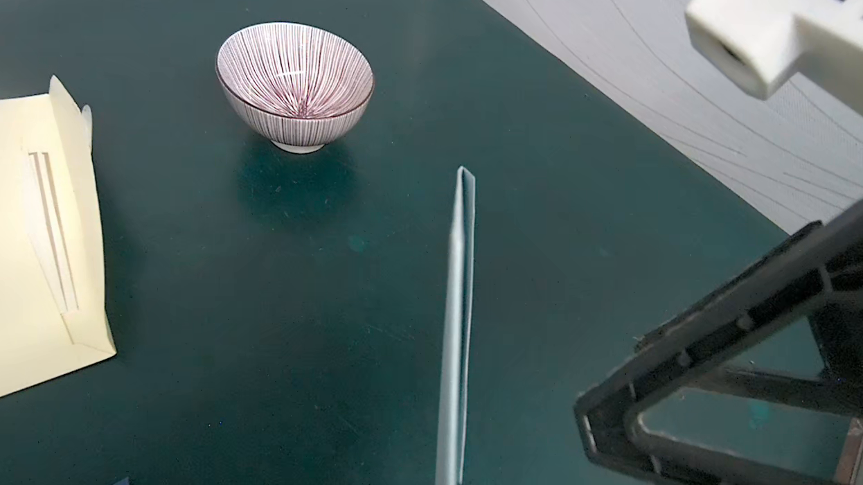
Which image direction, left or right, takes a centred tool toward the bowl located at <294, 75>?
Left
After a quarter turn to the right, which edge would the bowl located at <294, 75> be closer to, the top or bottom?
Top
